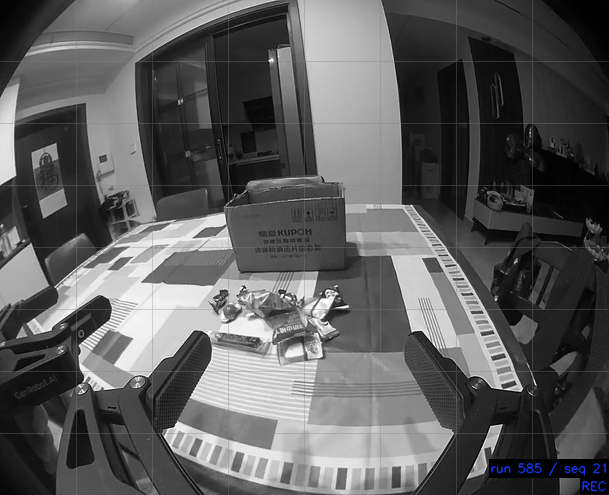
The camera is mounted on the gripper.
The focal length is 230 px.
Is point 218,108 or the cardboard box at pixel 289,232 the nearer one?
the cardboard box at pixel 289,232

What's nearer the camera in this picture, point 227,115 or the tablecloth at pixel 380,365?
the tablecloth at pixel 380,365

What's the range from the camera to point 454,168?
263cm

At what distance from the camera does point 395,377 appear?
25cm

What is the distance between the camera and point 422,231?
61cm

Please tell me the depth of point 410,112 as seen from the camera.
297cm

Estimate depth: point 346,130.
138cm

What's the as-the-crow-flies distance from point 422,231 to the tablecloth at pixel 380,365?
46cm

